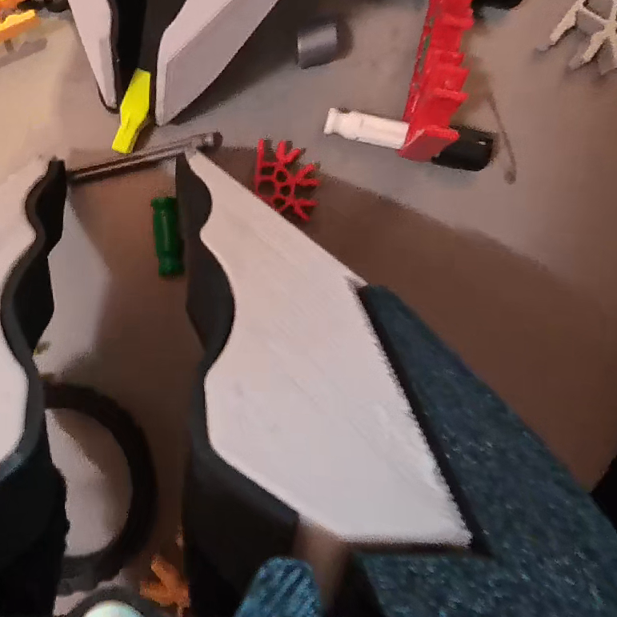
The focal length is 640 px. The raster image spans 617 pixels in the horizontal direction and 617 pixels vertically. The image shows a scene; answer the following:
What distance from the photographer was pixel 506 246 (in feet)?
0.523

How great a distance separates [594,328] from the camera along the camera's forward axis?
16.2 cm

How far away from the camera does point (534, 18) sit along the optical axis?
159mm

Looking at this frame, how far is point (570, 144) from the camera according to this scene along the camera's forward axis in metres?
0.161

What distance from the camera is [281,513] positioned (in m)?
0.070

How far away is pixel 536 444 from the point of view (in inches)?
3.29

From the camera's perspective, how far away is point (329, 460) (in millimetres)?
76
